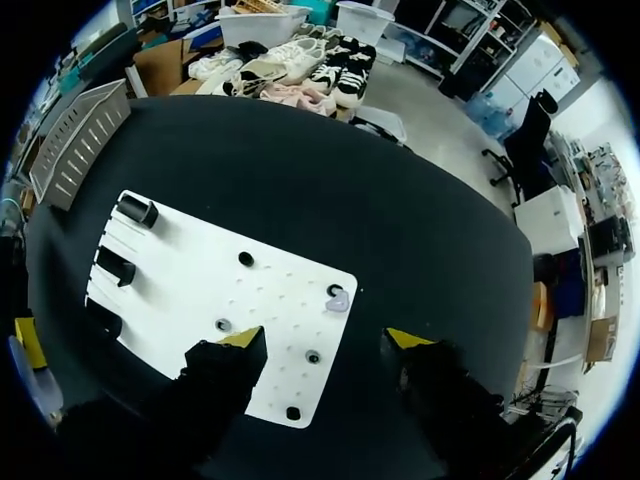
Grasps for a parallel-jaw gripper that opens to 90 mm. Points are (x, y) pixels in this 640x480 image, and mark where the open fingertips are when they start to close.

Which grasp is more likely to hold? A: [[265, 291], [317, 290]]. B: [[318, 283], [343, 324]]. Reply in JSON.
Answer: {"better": "B", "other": "finger_hits_object"}

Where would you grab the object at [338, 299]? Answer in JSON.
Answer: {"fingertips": [[319, 268], [345, 335]]}

